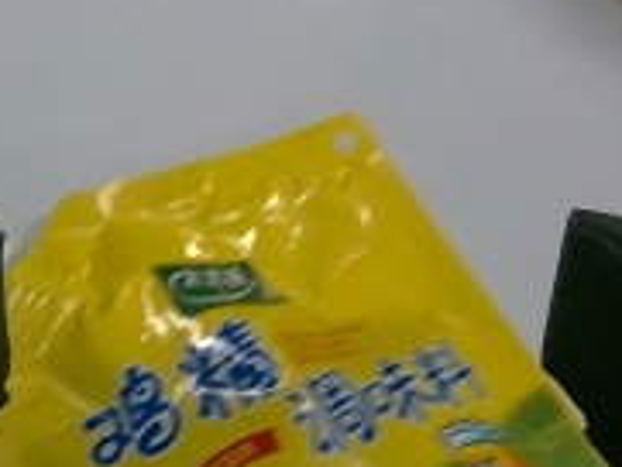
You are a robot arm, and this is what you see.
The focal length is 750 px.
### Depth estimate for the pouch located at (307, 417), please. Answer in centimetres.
17.3 centimetres

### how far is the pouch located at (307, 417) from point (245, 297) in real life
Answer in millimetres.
38 millimetres

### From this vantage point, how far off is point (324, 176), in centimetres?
23.5 centimetres

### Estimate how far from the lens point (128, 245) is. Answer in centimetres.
19.5 centimetres

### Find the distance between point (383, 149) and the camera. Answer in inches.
10.8 inches

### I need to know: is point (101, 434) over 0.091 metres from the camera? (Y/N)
Y

